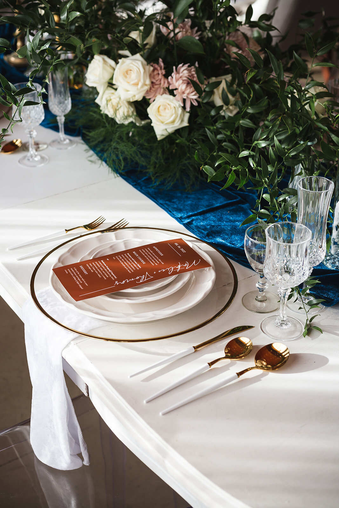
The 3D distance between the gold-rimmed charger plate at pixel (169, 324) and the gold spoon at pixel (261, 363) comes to 6.2 inches.
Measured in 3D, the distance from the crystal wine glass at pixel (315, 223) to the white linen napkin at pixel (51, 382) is 18.7 inches.
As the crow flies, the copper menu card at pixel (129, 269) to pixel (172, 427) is 12.0 inches.
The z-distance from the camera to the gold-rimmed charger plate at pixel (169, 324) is 44.4 inches.
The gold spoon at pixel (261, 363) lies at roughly 41.7 inches from the camera.
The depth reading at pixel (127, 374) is 41.2 inches.
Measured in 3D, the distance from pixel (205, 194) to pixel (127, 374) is 24.3 inches.
